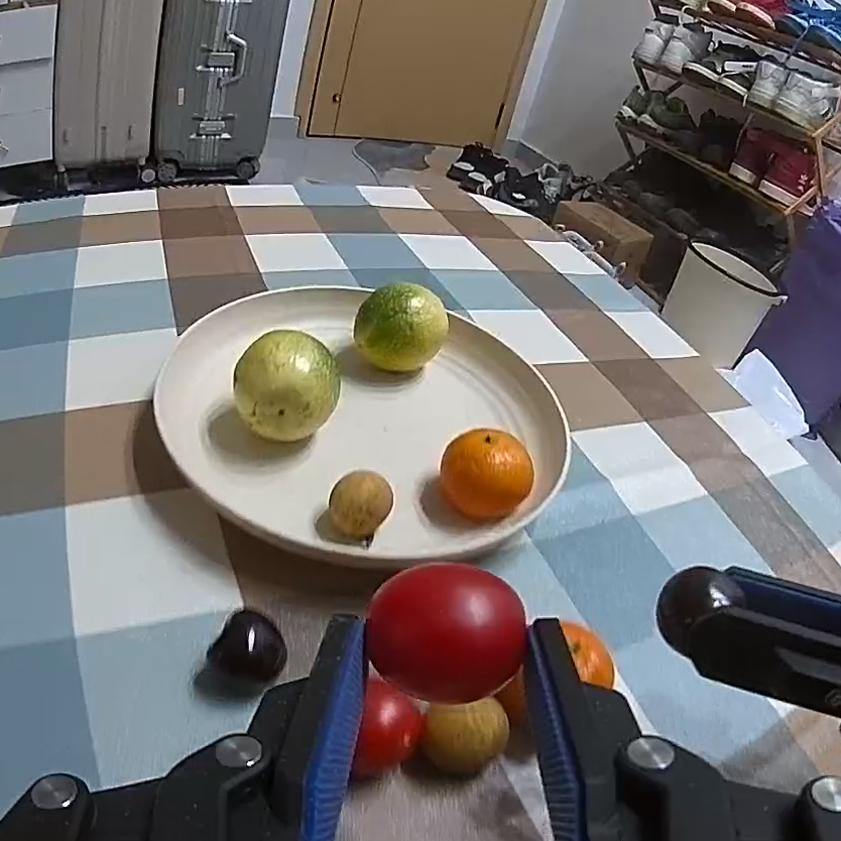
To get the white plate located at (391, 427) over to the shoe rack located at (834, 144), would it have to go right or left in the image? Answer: Right.
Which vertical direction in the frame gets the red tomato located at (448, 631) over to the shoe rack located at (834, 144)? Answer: Up.
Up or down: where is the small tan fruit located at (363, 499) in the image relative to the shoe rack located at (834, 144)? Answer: Down.
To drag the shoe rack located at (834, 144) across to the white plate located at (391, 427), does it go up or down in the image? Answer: Down.
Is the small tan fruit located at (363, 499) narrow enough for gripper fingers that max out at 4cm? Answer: Yep.
